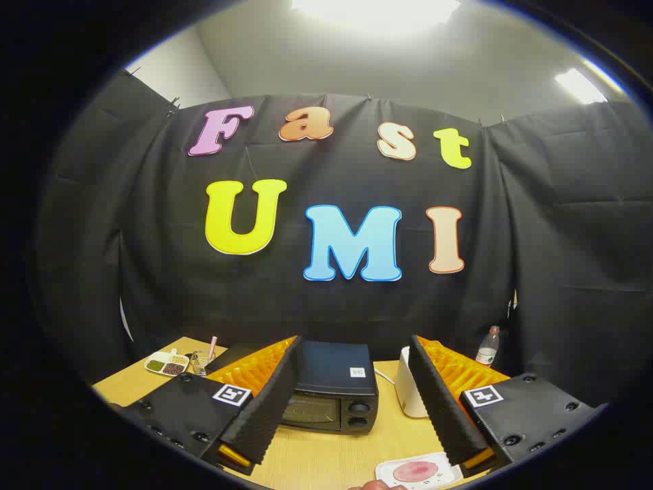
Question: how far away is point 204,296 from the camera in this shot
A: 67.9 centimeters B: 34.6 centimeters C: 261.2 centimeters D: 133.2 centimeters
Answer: A

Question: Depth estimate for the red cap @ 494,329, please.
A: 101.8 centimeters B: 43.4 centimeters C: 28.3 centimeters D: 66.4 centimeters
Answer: B

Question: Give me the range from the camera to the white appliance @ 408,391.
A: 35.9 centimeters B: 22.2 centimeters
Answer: A

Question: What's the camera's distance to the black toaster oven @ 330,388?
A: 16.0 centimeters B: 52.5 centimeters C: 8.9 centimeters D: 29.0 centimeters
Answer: D

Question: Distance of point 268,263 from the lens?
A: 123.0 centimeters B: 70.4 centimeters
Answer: B

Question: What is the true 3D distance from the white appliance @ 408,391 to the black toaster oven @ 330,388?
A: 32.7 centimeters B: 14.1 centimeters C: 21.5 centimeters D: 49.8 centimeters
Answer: C

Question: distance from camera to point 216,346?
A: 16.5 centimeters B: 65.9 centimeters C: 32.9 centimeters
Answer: B

